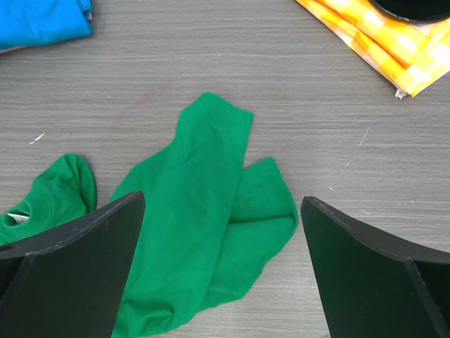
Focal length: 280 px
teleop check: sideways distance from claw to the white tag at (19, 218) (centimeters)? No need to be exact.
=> 22 to the left
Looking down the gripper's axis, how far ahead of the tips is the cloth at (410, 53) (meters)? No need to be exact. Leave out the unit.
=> 0.25
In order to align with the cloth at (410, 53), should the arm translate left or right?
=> right
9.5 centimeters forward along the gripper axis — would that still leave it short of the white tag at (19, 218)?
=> No
